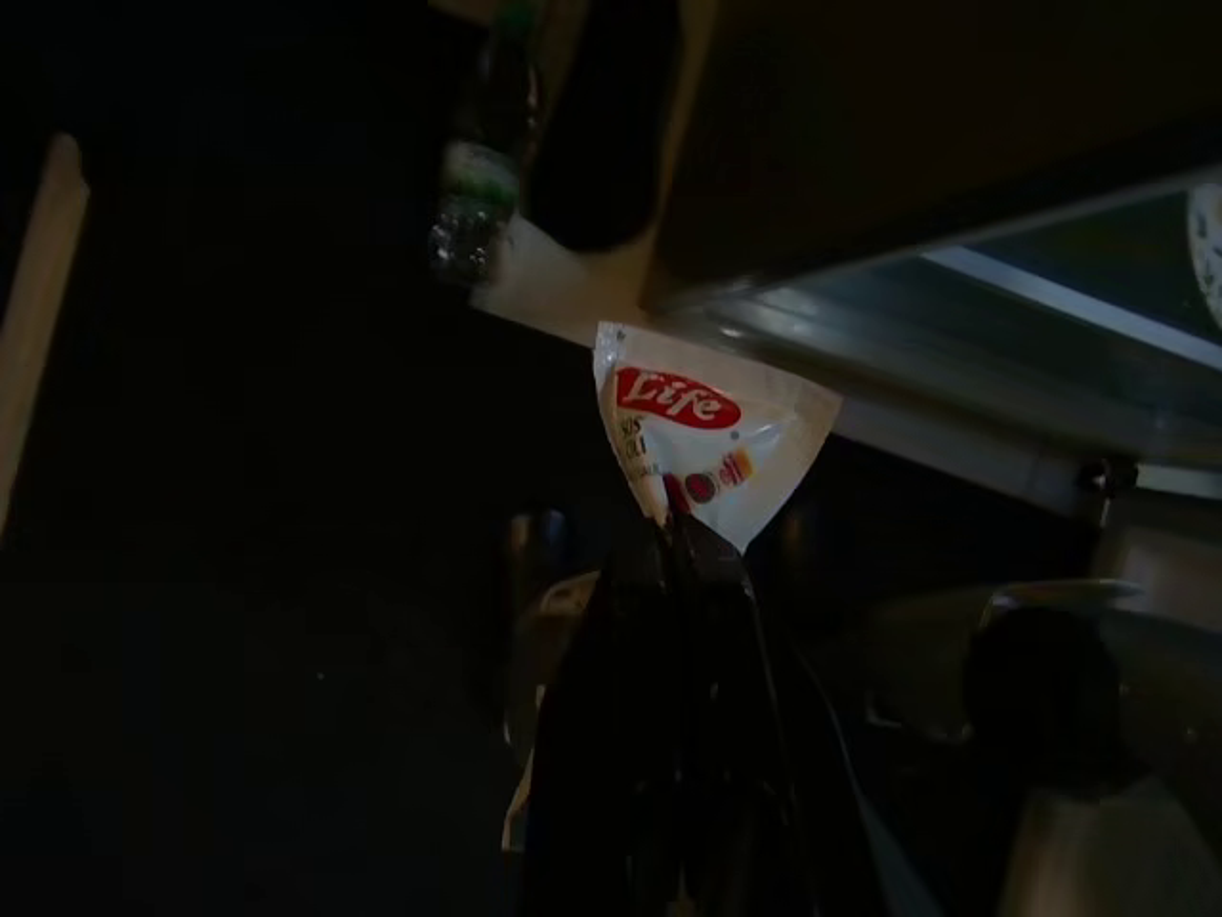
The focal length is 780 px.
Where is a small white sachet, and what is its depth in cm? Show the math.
Pixel: (707, 430)
Edges: (599, 406), (805, 476)
Span in pixels = √((805 − 599)² + (476 − 406)²) = 218 px
Physical span ≈ 3.4 cm
Depth = focal length × physical span / span in pixels = 780 × 3.4 / 218 = 12.2 cm
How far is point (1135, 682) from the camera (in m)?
0.333
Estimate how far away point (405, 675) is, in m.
0.577
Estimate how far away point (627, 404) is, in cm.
11.9
